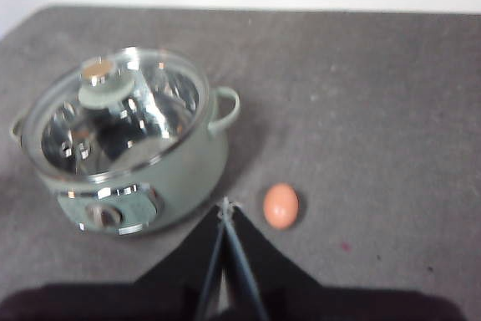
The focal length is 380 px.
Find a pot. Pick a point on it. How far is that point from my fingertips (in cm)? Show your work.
Where the fingertips would meet: at (228, 212), depth ≈ 13.4 cm
Pot: at (123, 139), depth ≈ 57.1 cm
Forward = object depth - fingertip depth = 57.1 - 13.4 = 43.7 cm
Right of the fingertips ≈ -16.0 cm
Down from the fingertips ≈ -2.7 cm
Straight-line distance = √(forward² + right² + down²) = √(43.7² + (-16.0)² + (-2.7)²) = 46.6 cm
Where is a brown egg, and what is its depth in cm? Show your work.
Location: (281, 204)
Edges: (281, 183), (281, 228)
Apparent span = 228 - 183 = 45 px
Physical span ≈ 5.5 cm
Depth = focal length × physical span / apparent span = 380 × 5.5 / 45 = 46.4 cm
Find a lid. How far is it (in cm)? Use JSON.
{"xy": [117, 112], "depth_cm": 54.7}
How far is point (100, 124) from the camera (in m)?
0.54
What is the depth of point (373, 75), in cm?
62.1
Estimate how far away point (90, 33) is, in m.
0.89
